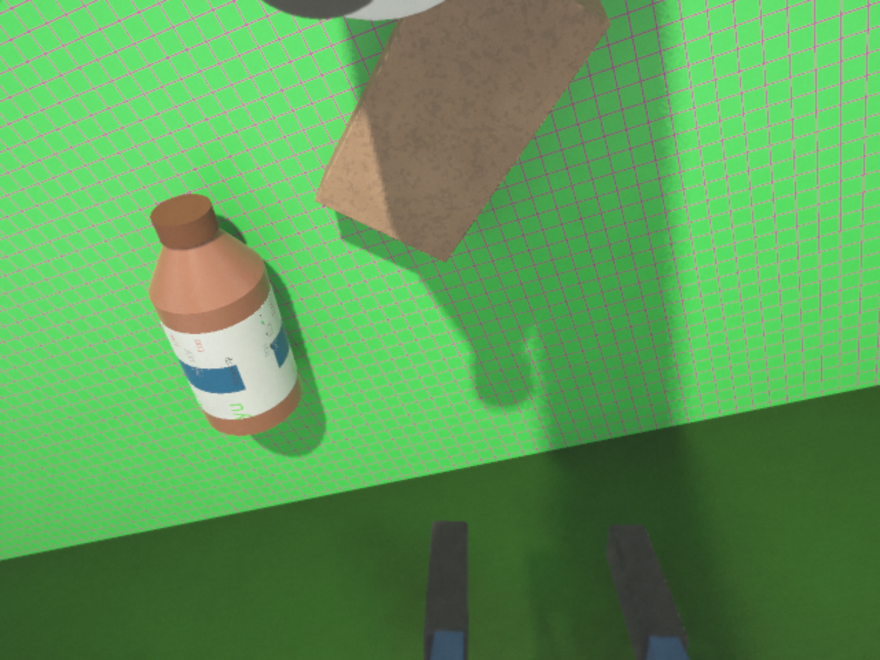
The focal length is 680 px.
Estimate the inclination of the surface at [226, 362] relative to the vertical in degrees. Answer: 74°
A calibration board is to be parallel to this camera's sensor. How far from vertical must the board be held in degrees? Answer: 48°
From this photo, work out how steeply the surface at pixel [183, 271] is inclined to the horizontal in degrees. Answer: 33°
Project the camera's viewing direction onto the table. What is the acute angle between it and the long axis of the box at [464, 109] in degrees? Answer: 26°
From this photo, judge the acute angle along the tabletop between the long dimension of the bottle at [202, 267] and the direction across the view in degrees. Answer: 85°
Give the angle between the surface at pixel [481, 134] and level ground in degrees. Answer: 0°
